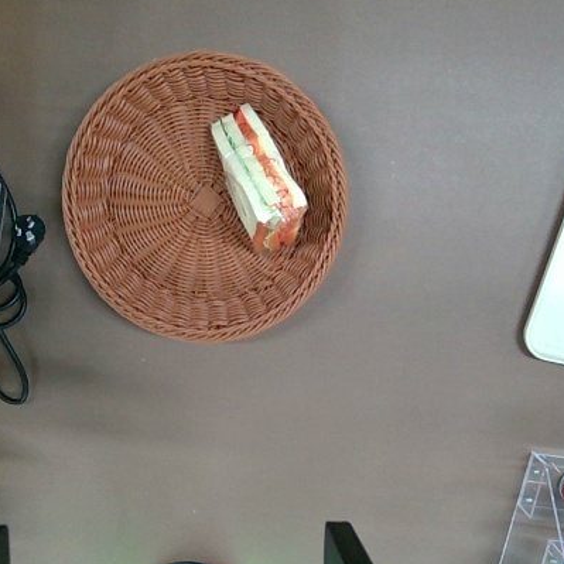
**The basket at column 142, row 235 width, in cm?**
~29.4 cm

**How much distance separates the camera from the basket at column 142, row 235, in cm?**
~61.0 cm

